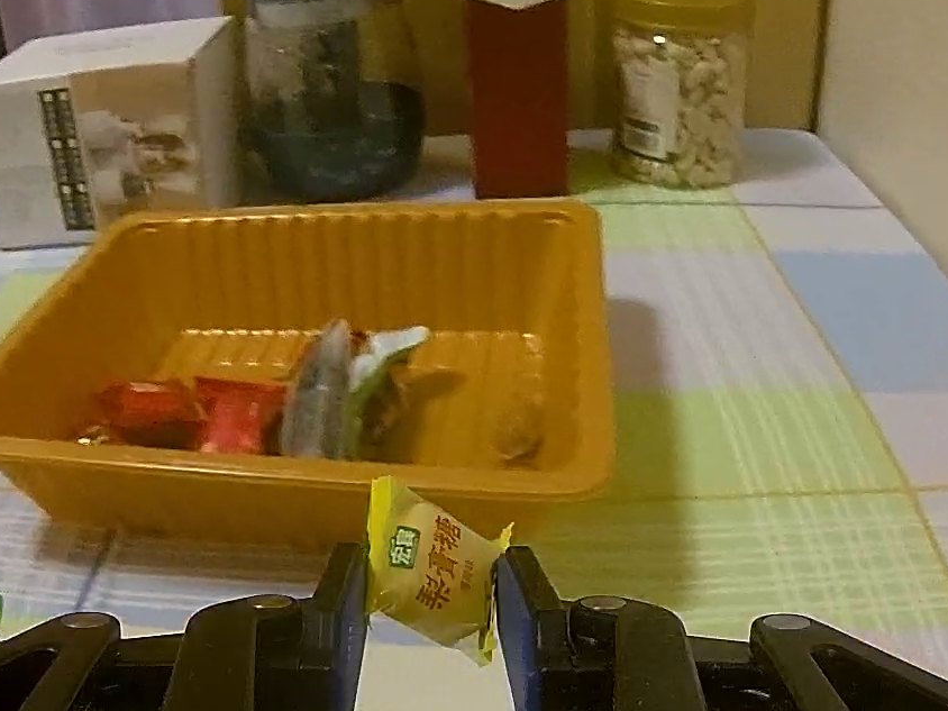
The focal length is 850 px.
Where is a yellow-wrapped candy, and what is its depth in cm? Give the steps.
Position in the image: (430, 568)
Endpoints: (408, 625), (453, 517)
Size in pixels = √((453 − 408)² + (625 − 517)²) = 117 px
Actual size ≈ 2.1 cm
Depth = focal length × actual size ÷ size in pixels = 850 × 2.1 ÷ 117 = 15.3 cm
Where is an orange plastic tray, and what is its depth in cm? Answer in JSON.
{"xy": [224, 294], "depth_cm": 45.9}
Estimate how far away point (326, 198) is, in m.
0.583
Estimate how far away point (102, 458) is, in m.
0.281
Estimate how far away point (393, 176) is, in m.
0.588
